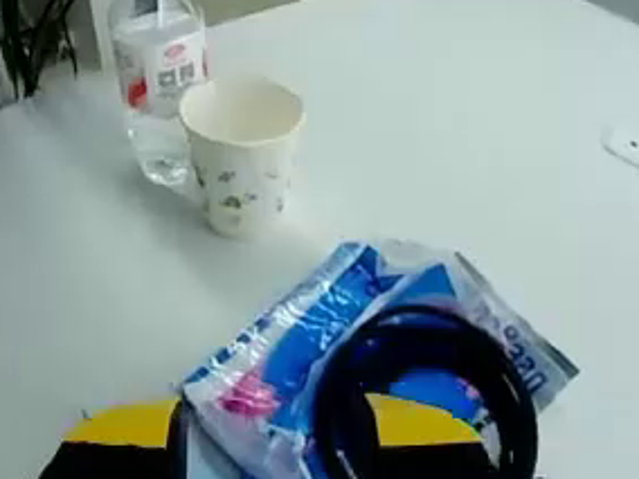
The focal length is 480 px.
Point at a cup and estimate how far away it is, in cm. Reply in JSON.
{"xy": [244, 122], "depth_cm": 29.3}
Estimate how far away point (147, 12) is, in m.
0.260
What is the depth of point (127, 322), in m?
0.249
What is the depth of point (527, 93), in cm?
44.4
